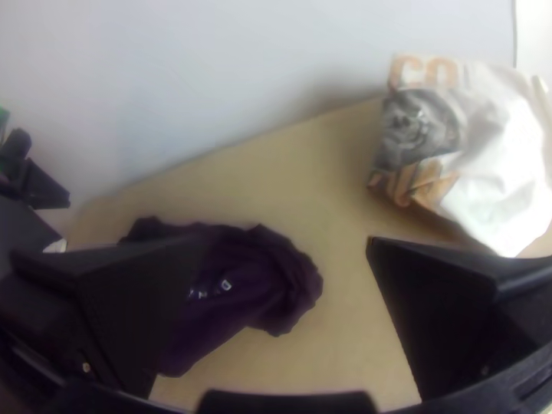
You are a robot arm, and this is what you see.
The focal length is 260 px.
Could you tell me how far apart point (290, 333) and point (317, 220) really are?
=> 16.2 cm.
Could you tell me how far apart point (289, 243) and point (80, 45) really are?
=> 75.8 cm.
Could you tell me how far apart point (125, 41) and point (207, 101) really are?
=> 28.8 cm.
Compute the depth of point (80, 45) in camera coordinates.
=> 47.6 cm.
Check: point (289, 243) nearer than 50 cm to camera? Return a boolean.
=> True
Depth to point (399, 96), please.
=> 30.2 cm.
